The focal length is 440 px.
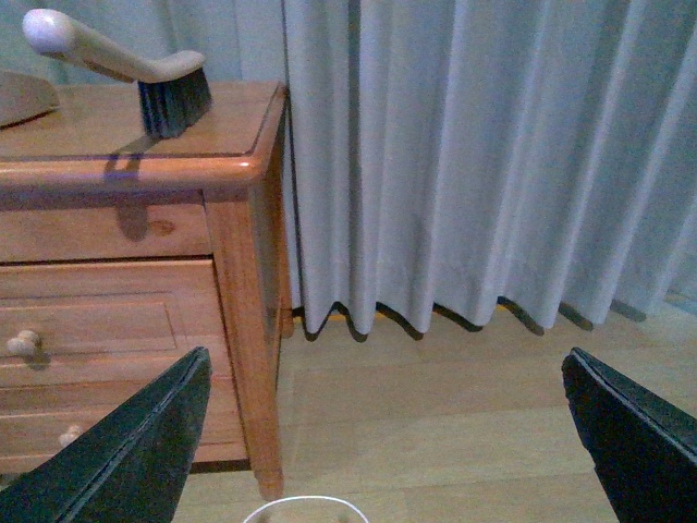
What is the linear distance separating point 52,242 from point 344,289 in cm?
60.5

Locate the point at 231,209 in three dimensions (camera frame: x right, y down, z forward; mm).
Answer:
(-102, -50, 377)

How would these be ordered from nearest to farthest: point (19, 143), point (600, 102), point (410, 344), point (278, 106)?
point (19, 143)
point (278, 106)
point (600, 102)
point (410, 344)

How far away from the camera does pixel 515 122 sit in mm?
708

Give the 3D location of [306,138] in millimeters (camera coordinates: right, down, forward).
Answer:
(-70, -211, 716)

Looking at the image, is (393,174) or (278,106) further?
(393,174)

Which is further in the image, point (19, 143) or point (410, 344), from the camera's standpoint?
point (410, 344)

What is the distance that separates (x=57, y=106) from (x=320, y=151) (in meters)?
0.378

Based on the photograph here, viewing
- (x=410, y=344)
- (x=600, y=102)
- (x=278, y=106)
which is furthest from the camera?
(x=410, y=344)

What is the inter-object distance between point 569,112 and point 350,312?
1.862 feet

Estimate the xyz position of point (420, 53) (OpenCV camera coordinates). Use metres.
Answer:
(0.114, -0.336, 0.681)

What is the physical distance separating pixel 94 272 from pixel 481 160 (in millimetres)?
646

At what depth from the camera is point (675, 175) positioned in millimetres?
827

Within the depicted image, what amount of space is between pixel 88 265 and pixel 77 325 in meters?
0.070

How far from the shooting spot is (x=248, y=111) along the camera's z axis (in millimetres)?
493

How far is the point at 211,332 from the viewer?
1.465 feet

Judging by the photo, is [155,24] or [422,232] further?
[422,232]

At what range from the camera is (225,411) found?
1.693 ft

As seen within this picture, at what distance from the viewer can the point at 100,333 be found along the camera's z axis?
43.4 cm

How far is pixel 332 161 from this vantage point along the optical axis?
0.770 metres

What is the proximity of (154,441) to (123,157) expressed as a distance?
0.333 meters

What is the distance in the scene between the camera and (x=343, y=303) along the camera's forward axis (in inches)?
37.70

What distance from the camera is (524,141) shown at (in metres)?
0.727
